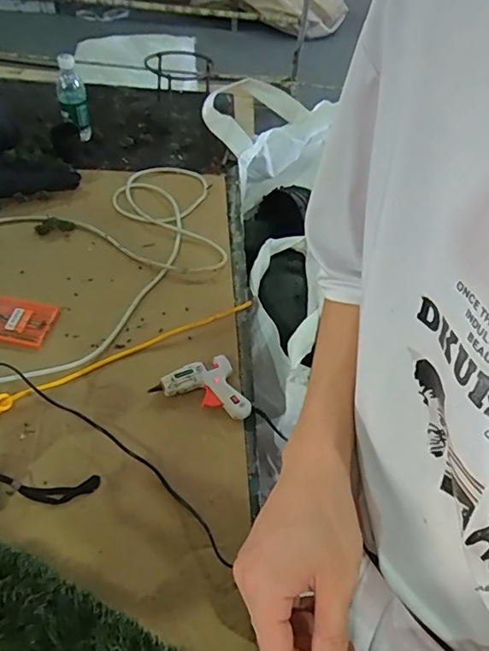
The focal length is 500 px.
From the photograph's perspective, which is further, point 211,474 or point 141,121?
point 141,121

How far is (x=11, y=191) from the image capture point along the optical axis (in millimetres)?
1136

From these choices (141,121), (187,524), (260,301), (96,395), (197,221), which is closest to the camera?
(187,524)

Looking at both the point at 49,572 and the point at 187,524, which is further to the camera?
the point at 187,524

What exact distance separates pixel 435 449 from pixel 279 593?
132 mm

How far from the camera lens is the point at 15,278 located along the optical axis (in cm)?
95.2

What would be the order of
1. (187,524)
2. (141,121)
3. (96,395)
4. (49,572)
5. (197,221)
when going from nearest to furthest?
(49,572)
(187,524)
(96,395)
(197,221)
(141,121)

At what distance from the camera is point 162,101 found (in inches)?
54.18

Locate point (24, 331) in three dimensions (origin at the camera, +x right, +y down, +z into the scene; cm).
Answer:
(-38.0, 1.1, 86.0)

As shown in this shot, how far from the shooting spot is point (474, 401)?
25.0cm

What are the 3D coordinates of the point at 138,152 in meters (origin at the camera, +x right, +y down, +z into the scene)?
(-0.264, -0.433, 1.246)

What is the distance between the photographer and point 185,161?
1228 millimetres

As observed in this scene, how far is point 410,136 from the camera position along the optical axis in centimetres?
27.2

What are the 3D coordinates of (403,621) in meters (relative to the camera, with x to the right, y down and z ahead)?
(0.117, 0.219, 0.368)

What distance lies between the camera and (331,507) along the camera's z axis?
32.2cm

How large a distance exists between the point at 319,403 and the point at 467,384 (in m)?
0.137

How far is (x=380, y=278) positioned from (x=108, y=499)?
53.6cm

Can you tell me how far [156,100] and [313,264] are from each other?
0.730 meters

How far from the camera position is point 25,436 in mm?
737

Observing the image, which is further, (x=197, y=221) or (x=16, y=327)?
(x=197, y=221)

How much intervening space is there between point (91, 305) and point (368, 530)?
0.706 meters

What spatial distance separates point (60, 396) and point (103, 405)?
0.224 feet

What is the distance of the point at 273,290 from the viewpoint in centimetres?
101.9
